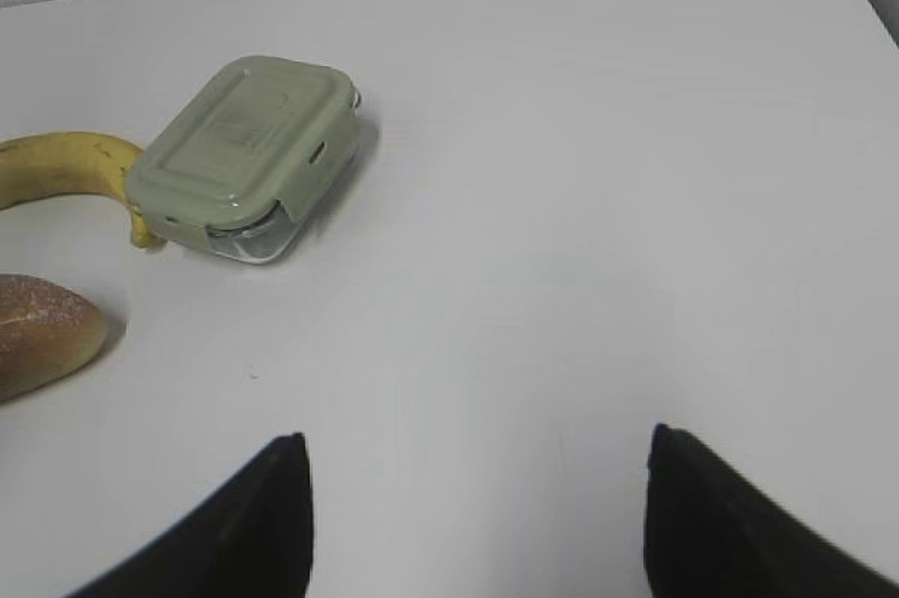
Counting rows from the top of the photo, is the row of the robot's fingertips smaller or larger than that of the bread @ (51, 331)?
larger
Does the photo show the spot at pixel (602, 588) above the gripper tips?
no
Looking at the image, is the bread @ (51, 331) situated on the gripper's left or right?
left
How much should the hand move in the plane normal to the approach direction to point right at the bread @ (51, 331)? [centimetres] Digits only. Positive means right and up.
[-21.8, -8.8]
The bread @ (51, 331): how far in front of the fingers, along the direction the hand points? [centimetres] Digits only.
26.1
